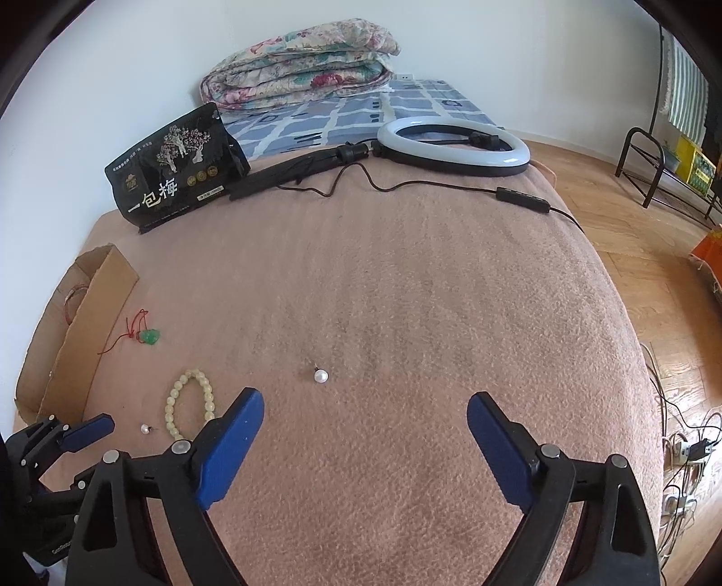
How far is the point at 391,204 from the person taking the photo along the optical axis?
0.29 meters

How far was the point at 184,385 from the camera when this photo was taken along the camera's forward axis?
0.19 metres

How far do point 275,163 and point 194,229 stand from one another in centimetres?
17.4

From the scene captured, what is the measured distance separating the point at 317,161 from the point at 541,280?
320 mm

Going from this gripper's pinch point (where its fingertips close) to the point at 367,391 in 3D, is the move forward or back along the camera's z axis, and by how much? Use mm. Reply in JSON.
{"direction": "forward", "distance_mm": 45}

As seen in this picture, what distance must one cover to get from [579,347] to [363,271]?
0.627 feet

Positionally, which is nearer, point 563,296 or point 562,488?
point 562,488

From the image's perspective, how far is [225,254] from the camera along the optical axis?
0.28 meters

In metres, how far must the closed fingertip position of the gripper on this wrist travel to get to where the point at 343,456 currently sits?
0.06

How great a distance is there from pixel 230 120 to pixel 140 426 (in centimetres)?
113.1

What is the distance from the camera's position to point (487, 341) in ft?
0.60

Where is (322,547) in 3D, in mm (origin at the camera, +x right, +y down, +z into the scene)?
(-24, 139, 119)

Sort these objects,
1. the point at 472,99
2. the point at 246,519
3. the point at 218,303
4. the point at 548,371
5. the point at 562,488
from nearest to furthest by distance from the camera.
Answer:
the point at 562,488 → the point at 246,519 → the point at 548,371 → the point at 218,303 → the point at 472,99

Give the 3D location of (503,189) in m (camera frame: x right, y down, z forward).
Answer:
(0.168, -0.148, 0.279)

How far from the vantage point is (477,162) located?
29.7cm

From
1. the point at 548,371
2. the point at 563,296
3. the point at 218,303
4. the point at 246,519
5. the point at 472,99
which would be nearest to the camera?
the point at 246,519

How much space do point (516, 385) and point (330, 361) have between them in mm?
129

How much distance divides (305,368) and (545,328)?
0.600ft

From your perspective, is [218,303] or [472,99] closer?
[218,303]

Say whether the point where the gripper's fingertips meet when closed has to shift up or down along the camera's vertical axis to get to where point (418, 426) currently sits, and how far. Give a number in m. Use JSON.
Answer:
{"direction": "down", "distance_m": 0.032}

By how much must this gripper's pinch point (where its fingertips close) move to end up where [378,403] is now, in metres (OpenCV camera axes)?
(0.008, 0.021, 0.039)

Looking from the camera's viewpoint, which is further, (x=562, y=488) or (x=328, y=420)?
(x=328, y=420)

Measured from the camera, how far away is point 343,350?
0.19 m

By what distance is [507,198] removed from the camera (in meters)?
0.28

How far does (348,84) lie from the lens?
73.9 centimetres

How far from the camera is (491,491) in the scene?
12.6cm

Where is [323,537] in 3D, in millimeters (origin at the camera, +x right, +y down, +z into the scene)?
(-23, 132, 122)
